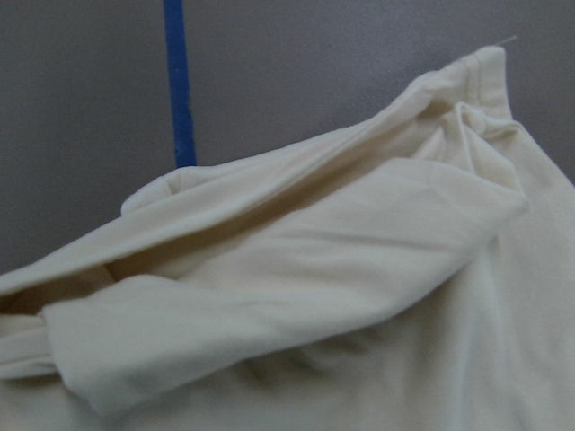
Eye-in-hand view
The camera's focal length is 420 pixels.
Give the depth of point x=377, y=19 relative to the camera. It's 21.2 cm away.
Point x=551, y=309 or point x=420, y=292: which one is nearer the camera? The nearer one is point x=420, y=292.
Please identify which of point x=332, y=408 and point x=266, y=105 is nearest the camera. Point x=332, y=408 is closer.
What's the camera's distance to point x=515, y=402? 16.9 cm.
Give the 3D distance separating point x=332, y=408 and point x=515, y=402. Roughly 7.5 cm in a straight line.
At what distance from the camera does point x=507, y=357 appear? 17.4 cm, roughly.
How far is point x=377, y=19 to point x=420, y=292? About 14.3 cm apart.
